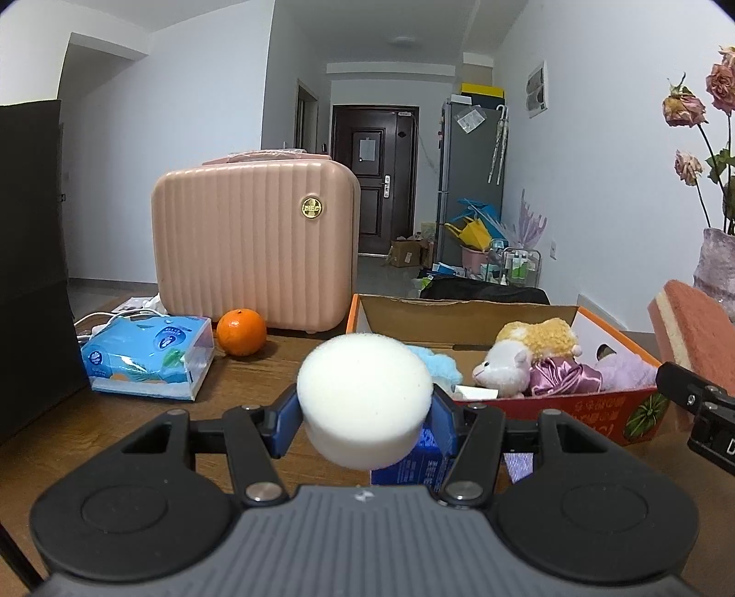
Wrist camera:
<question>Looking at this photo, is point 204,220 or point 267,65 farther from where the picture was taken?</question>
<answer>point 267,65</answer>
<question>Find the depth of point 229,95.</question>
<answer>7.4 feet</answer>
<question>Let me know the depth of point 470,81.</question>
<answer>9.7 feet</answer>
